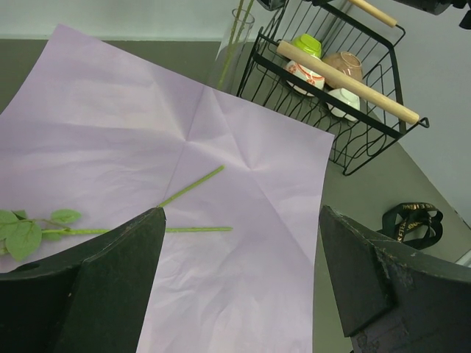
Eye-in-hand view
Measured against the claw, the green stem at (213, 173) lies left.
The gap between the jaw tips and the vase at (221, 79) is about thirty-eight centimetres.
Moving straight along its axis, the tool tip reaches the level of the green stem at (213, 173) after twenty-five centimetres.
